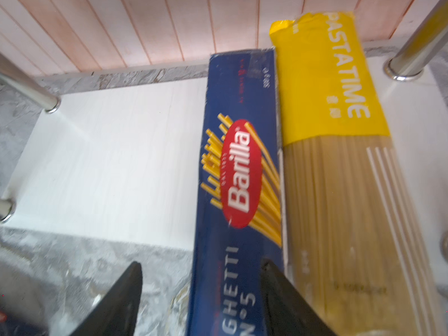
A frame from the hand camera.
1. What's the fingertip-to-target distance if the target is the narrow spaghetti box located at x=238, y=173 in cm?
7.7
